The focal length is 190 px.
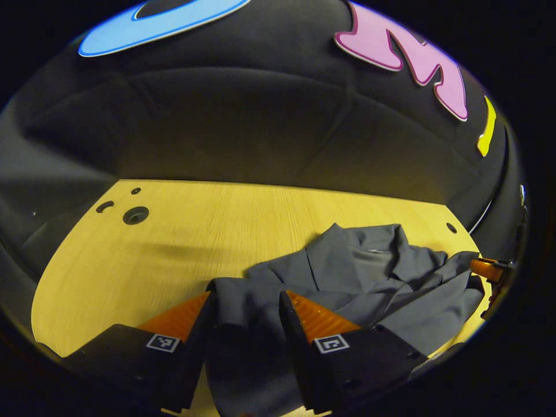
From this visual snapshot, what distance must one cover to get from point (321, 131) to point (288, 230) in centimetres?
19.0

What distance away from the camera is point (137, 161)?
0.939 ft

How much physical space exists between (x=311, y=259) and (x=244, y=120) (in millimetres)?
250

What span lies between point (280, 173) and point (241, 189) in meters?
0.085

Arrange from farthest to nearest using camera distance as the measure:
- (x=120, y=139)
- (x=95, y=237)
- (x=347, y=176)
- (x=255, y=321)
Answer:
(x=347, y=176) > (x=120, y=139) > (x=95, y=237) > (x=255, y=321)

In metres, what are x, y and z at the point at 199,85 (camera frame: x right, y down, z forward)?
(-0.097, -0.193, 0.183)

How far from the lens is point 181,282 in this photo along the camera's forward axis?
18.6 centimetres

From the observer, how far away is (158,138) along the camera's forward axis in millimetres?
250

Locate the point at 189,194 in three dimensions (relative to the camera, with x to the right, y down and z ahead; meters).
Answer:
(-0.169, -0.031, 0.324)

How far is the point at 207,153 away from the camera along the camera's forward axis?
0.297 m

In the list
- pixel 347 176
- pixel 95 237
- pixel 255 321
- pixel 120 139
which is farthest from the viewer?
pixel 347 176

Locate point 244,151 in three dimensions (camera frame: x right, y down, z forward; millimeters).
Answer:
(-56, -112, 301)

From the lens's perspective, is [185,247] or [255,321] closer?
[255,321]

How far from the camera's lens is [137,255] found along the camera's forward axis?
0.647 feet

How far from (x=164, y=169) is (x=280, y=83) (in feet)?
0.937

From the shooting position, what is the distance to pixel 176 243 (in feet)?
0.761

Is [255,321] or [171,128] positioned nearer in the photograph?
[255,321]

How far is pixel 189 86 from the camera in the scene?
0.180 metres

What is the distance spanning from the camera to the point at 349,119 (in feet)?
0.814

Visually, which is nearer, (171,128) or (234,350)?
(234,350)

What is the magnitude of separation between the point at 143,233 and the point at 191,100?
0.242 m

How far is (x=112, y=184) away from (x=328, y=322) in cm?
51.7

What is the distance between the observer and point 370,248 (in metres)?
0.291
